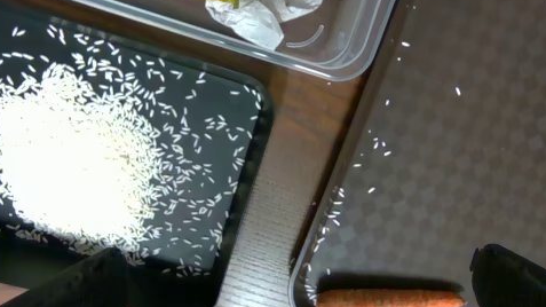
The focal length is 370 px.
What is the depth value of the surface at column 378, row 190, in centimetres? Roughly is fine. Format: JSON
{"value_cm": 30}
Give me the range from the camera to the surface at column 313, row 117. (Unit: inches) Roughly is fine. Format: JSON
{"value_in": 11}
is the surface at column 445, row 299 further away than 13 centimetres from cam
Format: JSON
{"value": true}
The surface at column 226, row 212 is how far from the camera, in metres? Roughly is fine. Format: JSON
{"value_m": 0.30}
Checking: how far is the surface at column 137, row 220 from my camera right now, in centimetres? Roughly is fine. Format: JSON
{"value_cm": 30}
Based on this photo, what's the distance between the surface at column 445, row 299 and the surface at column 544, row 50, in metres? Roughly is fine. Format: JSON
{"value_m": 0.23}
